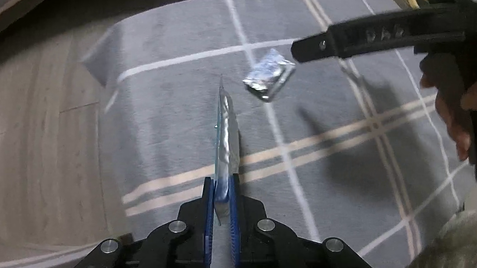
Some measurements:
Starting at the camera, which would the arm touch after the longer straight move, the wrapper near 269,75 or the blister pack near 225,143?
The wrapper.
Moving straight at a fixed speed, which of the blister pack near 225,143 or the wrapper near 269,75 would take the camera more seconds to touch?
The wrapper.
